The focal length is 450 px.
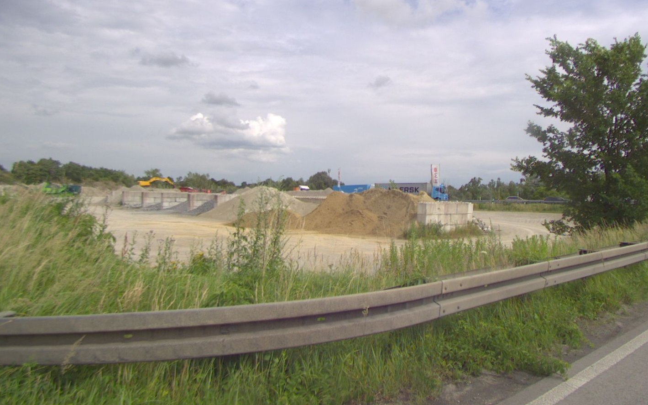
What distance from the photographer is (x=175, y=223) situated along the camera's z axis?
135ft

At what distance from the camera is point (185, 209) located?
201 ft

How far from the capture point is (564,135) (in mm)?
17709

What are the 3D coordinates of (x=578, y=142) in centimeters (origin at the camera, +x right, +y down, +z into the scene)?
(1082, -247, 1876)

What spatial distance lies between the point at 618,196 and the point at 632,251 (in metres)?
10.0

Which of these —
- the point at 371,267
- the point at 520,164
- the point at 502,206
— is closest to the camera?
the point at 371,267

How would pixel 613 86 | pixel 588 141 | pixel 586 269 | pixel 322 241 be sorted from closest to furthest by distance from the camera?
pixel 586 269 < pixel 613 86 < pixel 588 141 < pixel 322 241

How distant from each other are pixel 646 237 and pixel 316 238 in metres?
23.2

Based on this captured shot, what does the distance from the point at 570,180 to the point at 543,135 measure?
2175mm

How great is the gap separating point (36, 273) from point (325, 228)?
1257 inches

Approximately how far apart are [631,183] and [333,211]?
82.7ft

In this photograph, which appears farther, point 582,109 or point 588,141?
point 588,141

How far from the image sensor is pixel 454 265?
7942 mm

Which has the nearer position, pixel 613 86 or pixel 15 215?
pixel 15 215

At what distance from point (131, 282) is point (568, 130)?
18.7 m

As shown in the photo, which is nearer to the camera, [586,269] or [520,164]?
[586,269]

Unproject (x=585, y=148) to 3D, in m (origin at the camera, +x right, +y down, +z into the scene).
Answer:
(10.43, -2.08, 17.55)

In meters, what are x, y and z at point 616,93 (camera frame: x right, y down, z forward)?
(9.89, -3.55, 14.83)

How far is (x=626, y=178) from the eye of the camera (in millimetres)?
14998

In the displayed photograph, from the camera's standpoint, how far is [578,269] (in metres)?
5.62

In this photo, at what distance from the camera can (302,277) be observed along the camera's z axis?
17.3 metres

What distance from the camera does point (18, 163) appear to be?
7855 millimetres

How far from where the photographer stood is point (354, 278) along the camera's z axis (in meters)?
16.9
